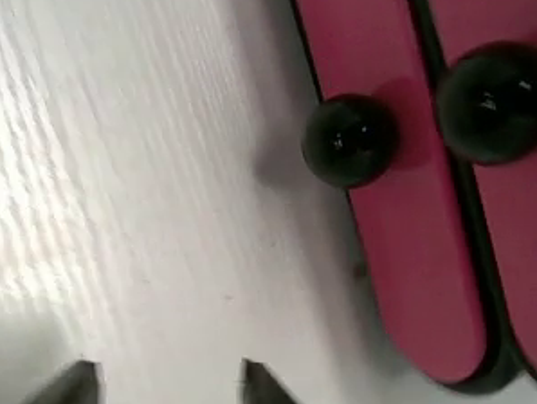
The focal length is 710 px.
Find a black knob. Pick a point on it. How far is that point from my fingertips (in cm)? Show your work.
Where the fingertips would meet: at (168, 379), depth ~ 14.9 cm
Black knob: at (500, 96), depth ~ 17.0 cm
Ahead = object depth - fingertip depth = 17.0 - 14.9 = 2.1 cm
Right of the fingertips ~ 7.9 cm
Down from the fingertips ~ -6.6 cm
Total distance = sqrt(ahead**2 + right**2 + down**2) = sqrt(2.1**2 + 7.9**2 + (-6.6)**2) = 10.5 cm
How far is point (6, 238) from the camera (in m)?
0.220
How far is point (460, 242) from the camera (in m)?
0.220
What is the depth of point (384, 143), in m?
0.221
